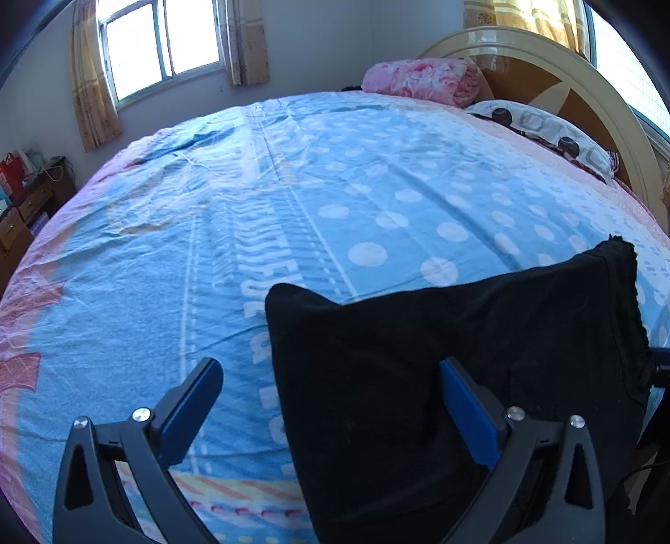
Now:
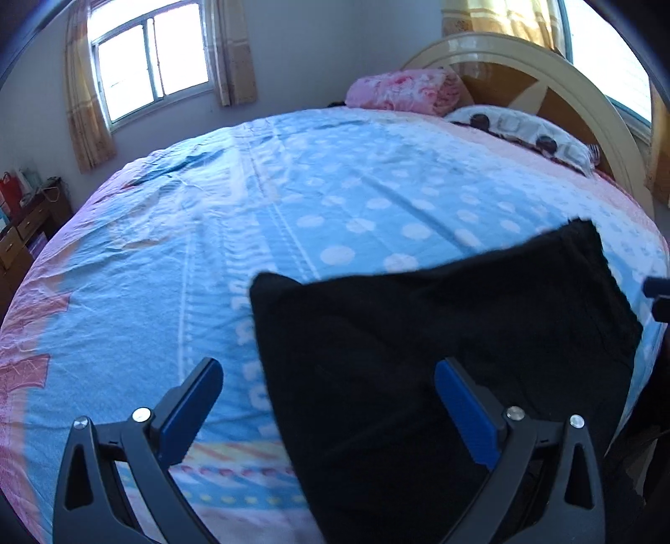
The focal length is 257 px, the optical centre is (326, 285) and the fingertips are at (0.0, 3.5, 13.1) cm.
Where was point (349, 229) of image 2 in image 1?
[378, 223]
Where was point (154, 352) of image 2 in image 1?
[152, 362]
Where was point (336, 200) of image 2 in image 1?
[361, 189]
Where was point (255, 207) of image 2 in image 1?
[270, 192]
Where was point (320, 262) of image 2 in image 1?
[348, 261]
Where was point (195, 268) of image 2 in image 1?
[200, 261]
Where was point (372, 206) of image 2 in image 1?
[402, 198]
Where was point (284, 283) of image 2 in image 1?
[305, 300]
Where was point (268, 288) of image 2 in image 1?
[286, 303]
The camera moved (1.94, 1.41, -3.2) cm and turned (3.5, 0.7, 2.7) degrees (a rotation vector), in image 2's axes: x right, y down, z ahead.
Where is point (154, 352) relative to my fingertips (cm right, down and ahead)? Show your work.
Match in image 1: (152, 362)
Lens distortion: too large to triangulate
Estimated depth ≈ 16.9 cm
Right of the camera ≈ -13.9 cm
Down from the camera ≈ 5.4 cm
Offset = (right, down, depth) - fingertips = (-13.9, 5.4, 16.9) - (0.0, 3.5, 13.1) = (-13.9, 1.9, 3.8) cm
If I closed now, would that point be between the fingertips? no
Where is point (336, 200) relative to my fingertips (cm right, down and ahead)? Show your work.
Match in image 1: (361, 189)
Lens distortion: too large to triangulate
Estimated depth ≈ 31.2 cm
Right of the camera ≈ 1.2 cm
Down from the camera ≈ -10.7 cm
Offset = (right, down, depth) - fingertips = (1.2, -10.7, 31.2) - (0.0, 3.5, 13.1) = (1.2, -14.2, 18.1) cm
If I closed now, would that point be between the fingertips? no
